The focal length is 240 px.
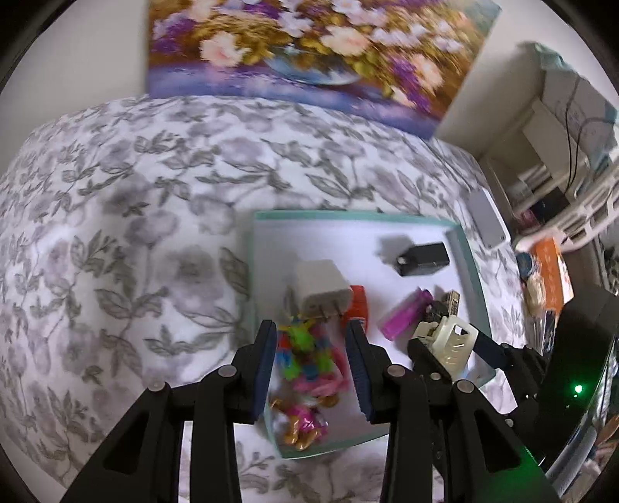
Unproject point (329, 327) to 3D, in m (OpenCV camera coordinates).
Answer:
(0.021, 0.060, 0.226)

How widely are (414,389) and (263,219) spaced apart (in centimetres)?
20.6

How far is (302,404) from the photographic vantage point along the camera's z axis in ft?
0.56

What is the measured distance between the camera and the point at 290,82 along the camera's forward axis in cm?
32.2

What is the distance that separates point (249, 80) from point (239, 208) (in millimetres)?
267

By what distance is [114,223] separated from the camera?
0.691ft

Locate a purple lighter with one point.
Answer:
[404, 313]

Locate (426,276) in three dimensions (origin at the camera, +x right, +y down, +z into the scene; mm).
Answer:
(151, 14, 278)

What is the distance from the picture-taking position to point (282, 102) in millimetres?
350

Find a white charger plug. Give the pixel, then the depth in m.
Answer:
[321,288], 0.175 m

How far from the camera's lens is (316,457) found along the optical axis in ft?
0.58

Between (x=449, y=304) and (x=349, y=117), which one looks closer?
(x=449, y=304)

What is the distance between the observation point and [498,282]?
321mm

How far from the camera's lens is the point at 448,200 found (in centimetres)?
35.4

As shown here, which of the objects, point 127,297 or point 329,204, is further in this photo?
point 329,204

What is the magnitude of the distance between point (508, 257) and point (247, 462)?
1.784ft

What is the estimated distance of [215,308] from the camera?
8.31 inches

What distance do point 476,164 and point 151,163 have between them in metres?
0.68

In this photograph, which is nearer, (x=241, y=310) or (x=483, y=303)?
(x=241, y=310)
